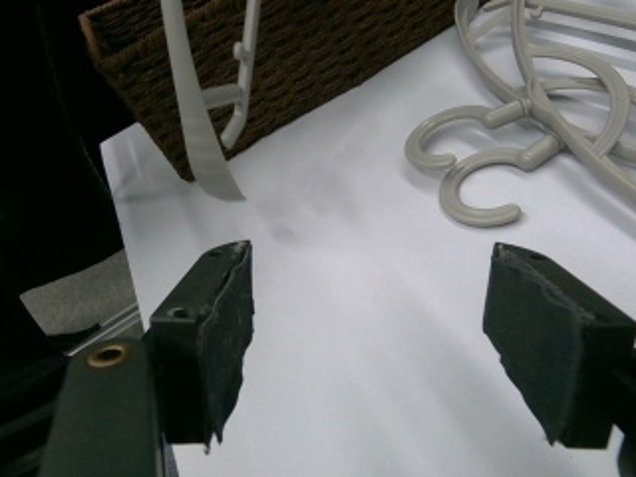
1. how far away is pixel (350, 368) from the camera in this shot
Somewhere near 22.3 centimeters.
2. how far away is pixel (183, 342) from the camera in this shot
Somewhere near 6.9 centimeters.
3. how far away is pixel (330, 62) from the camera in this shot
Somewhere near 40.0 centimeters.
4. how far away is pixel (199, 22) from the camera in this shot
Somewhere near 33.9 centimeters.
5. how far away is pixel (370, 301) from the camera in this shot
Somewhere near 24.7 centimeters.
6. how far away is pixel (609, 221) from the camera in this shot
Somewhere near 22.3 centimeters.
